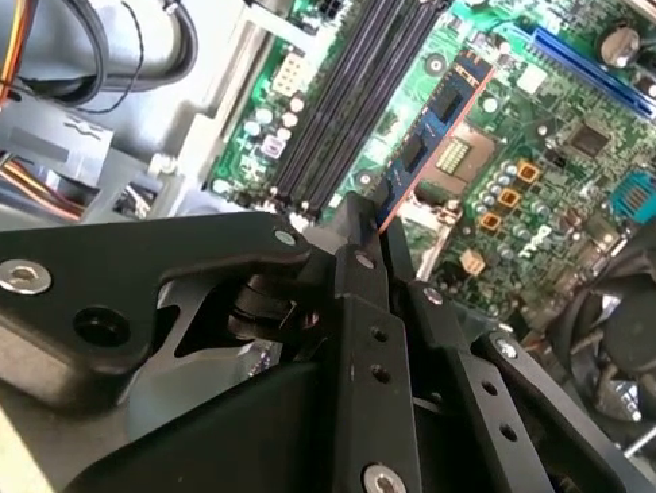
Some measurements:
How far does the camera sit from the ram @ (x=443, y=127)? 13.7cm
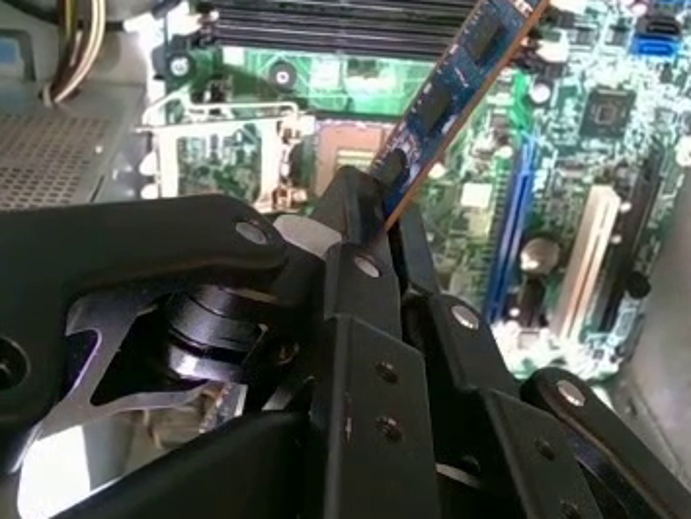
How far does the camera sit from the motherboard @ (x=594, y=71)? 33.8cm
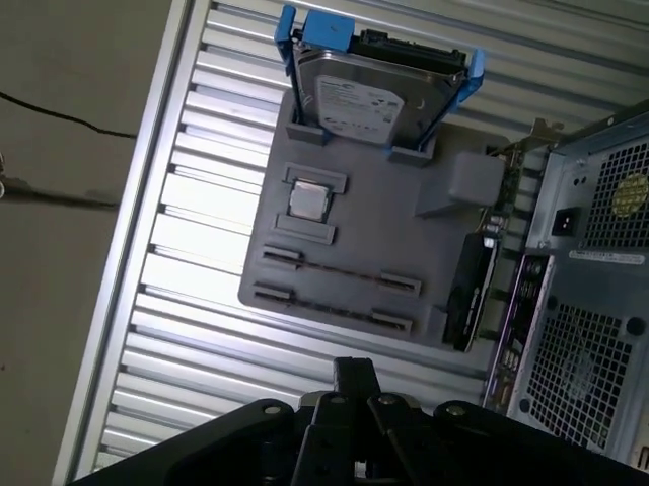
How far does the camera sit from the worktop @ (x=194, y=203)? 37.8cm
